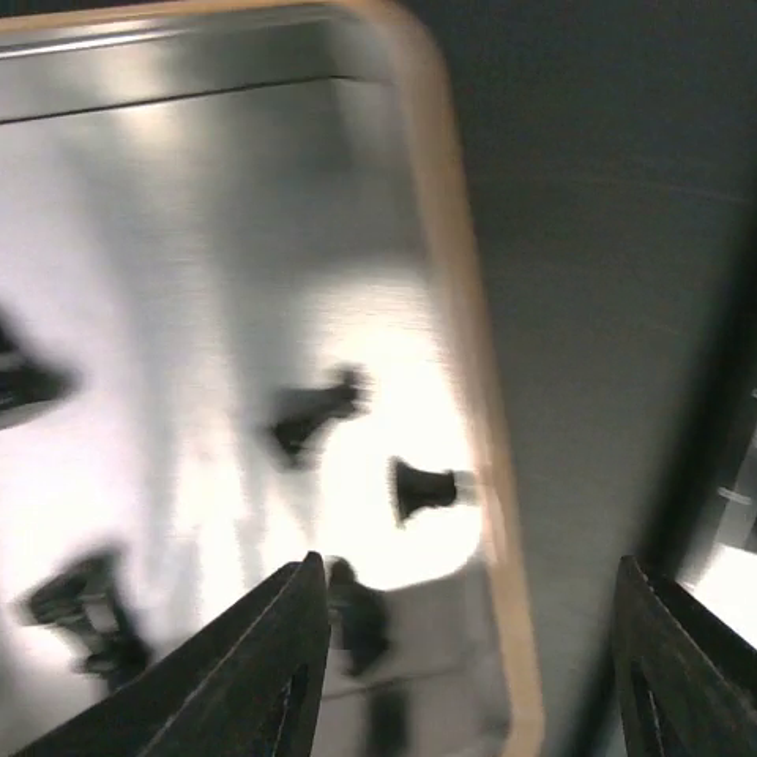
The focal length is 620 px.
the black pawn at 423,489 left/right of gripper - Left.
fingertip plane to the black pawn at 423,489 - 8.4 centimetres.
